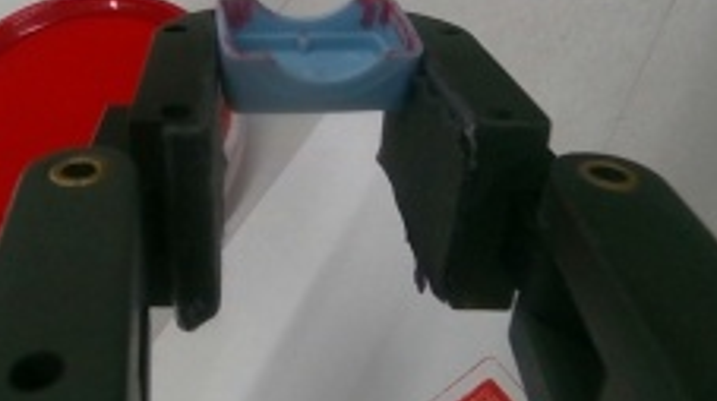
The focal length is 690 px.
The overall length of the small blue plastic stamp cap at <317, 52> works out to 23 mm.
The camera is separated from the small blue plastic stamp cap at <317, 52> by 83 mm.
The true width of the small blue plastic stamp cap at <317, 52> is 12 mm.
